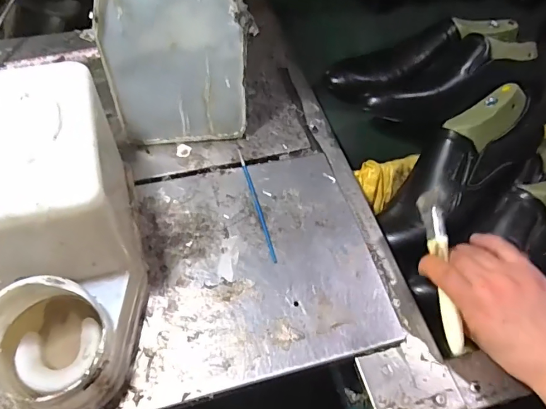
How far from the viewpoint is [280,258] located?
44.8 cm

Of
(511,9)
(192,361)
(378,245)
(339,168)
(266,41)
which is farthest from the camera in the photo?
(511,9)

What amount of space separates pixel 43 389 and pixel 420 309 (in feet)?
1.13

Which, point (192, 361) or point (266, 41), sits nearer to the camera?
point (192, 361)

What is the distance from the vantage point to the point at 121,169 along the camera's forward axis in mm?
451

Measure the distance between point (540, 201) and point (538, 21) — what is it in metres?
0.49

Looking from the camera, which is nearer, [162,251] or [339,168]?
[162,251]

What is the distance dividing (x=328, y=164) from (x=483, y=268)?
8.34 inches

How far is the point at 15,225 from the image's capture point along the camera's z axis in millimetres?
288

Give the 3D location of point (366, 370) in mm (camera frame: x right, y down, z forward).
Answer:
(87, 155, 404)

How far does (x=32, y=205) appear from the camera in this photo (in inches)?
11.01

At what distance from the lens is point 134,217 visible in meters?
0.45

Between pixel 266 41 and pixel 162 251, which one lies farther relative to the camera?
pixel 266 41

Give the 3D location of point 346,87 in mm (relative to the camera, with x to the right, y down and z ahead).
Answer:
(101, -162, 600)

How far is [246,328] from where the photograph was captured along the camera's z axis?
0.41 metres

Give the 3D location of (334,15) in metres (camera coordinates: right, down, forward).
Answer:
(0.103, -0.316, 0.725)

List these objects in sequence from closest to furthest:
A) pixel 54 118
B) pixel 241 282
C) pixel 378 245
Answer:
pixel 54 118, pixel 241 282, pixel 378 245

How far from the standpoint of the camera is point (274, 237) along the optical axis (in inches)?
18.20

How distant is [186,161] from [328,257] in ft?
0.67

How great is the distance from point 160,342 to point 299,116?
330 mm

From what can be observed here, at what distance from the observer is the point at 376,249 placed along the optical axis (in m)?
0.47

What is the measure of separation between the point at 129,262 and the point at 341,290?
0.676 ft

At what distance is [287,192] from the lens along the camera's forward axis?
496mm
